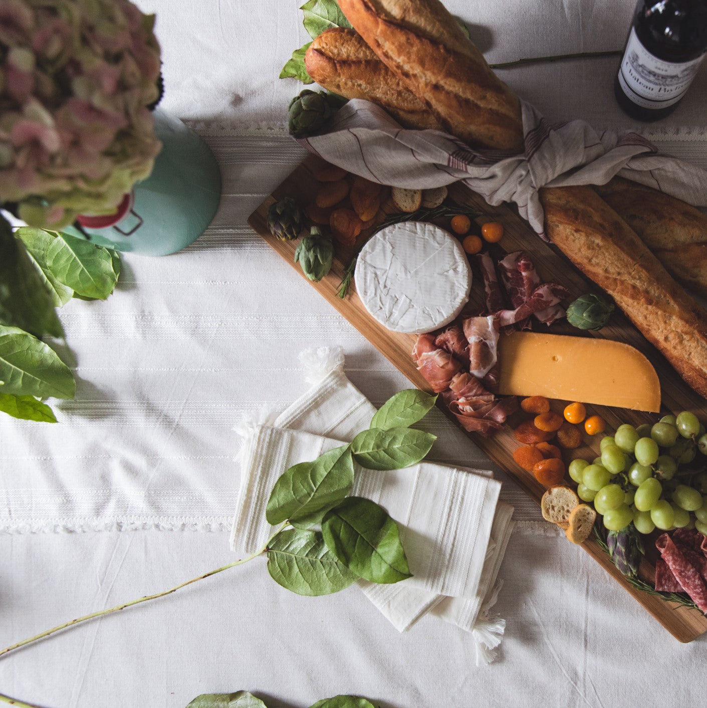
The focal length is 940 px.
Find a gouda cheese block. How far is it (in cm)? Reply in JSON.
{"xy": [577, 370], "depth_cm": 91.8}
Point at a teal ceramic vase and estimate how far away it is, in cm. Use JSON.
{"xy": [163, 197], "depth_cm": 87.2}
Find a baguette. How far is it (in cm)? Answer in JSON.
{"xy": [364, 76], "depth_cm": 90.9}
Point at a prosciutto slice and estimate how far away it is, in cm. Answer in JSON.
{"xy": [528, 292], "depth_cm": 92.5}
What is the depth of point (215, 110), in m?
0.991
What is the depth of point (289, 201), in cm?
94.6
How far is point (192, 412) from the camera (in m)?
0.988
